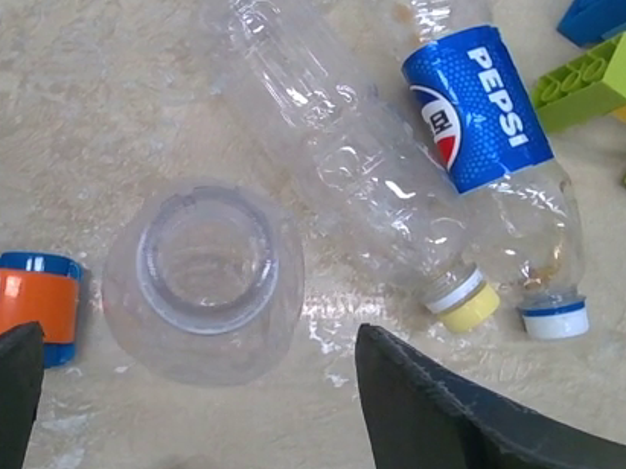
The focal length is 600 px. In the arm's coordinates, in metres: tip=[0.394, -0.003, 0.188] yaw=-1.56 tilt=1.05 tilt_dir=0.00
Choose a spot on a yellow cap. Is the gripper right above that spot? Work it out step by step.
Yellow cap: at (480, 306)
Spot straight below the gripper: (201, 353)
Error right in the picture ≈ 0.132 m
Error up in the picture ≈ 0.021 m
Picture right, in the arm's axes = (cos(yaw), sin(yaw)) = (cos(-1.56), sin(-1.56)) = (0.011, -1.000)
Picture up, in the arm's axes = (-sin(yaw), cos(yaw)) = (1.000, 0.011)
Move = error right * picture right + error up * picture up = 0.132 * (0.011, -1.000) + 0.021 * (1.000, 0.011) = (0.022, -0.132) m
Goal = tip + move = (0.394, -0.003) + (0.022, -0.132) = (0.416, -0.135) m
Distance to move = sqrt(0.022^2 + (-0.132)^2) = 0.134 m
Lined up (within 0.02 m)? 0.134 >= 0.02, so no
